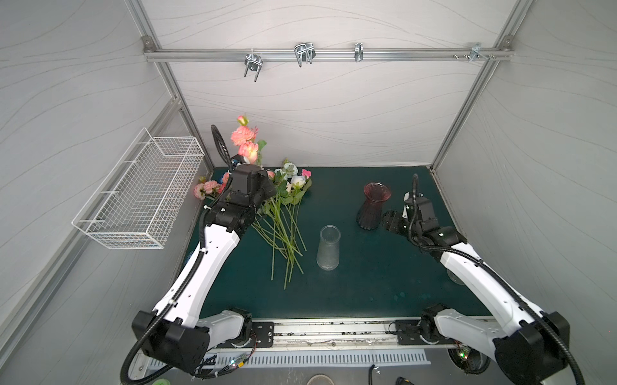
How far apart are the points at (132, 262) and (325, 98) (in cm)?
88.4
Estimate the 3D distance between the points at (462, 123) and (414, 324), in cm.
85.9
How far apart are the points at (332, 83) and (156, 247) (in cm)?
80.3
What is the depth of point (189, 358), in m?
0.40
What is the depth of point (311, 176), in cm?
118.8
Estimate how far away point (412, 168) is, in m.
1.26
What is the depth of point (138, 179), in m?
0.72
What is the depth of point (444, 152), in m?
1.18
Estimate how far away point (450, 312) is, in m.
0.64
